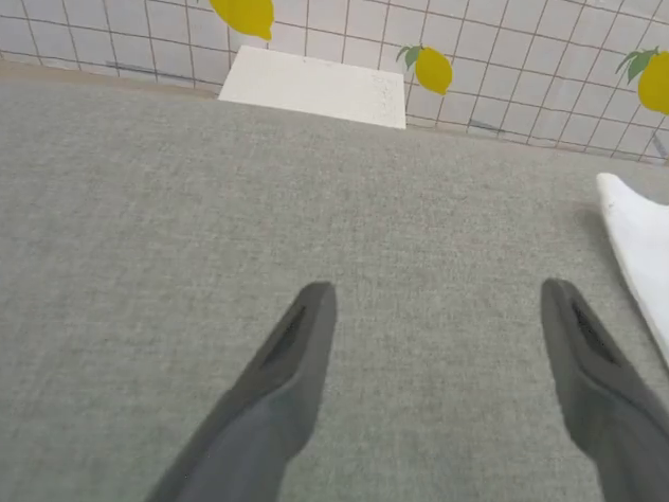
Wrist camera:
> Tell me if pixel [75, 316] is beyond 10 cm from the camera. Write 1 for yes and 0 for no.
1
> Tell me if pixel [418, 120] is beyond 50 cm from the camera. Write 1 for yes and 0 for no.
1
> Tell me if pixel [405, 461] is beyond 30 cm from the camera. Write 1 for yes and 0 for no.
0
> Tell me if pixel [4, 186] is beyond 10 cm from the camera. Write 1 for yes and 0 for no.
1
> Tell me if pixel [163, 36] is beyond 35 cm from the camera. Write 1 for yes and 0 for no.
1
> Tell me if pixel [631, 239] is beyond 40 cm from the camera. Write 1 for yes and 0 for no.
0
